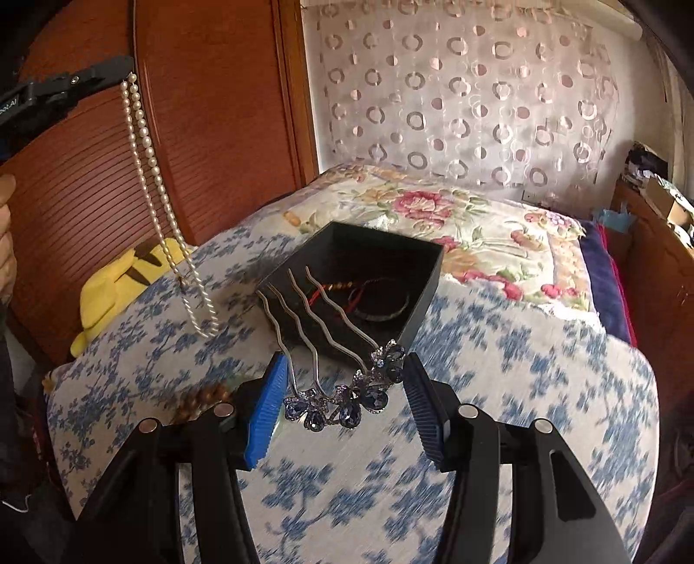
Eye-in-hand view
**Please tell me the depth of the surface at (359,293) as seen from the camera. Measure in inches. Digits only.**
10.4

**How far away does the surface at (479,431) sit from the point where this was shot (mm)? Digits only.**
63

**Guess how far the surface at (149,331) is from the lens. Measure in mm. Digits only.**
265

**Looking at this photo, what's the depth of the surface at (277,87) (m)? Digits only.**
0.948

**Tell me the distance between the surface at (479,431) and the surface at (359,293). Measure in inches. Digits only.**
8.1

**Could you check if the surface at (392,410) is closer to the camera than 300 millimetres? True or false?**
True.

